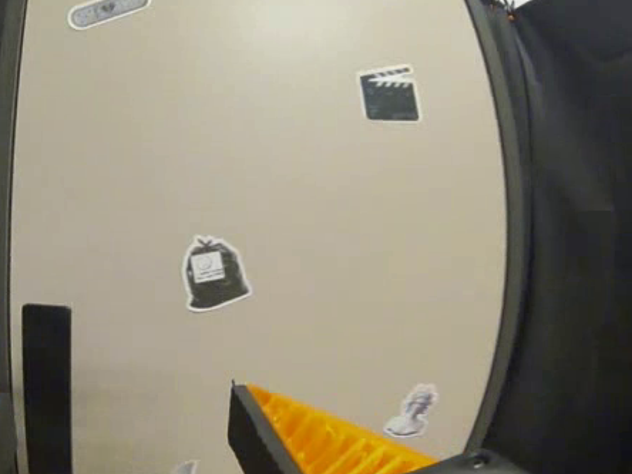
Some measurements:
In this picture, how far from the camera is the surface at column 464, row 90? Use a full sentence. The z-distance from the camera to the surface at column 464, row 90 is 13.1 inches.
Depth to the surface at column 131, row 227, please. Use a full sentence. The distance between the camera and the surface at column 131, row 227 comes out to 10.7 inches.
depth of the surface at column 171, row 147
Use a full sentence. The distance between the lens and the surface at column 171, row 147 is 11.0 inches.
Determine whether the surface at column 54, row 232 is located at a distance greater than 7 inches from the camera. Yep.
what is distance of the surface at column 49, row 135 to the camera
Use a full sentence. The depth at the surface at column 49, row 135 is 10.1 inches.
